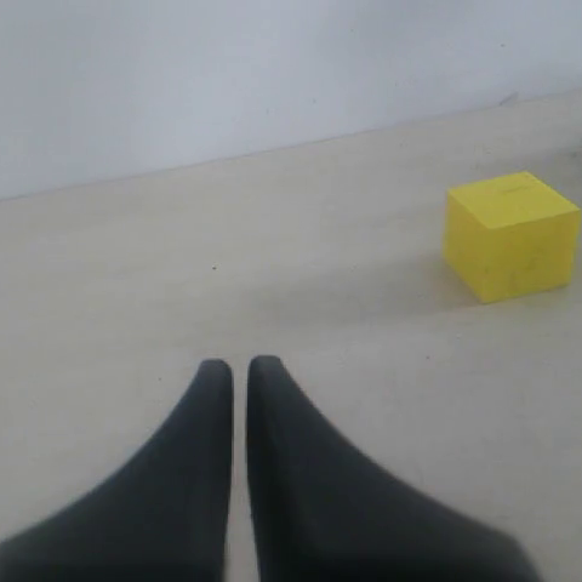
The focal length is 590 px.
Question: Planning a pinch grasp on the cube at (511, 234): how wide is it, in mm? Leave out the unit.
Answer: 91

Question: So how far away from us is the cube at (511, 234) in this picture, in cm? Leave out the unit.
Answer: 36.6

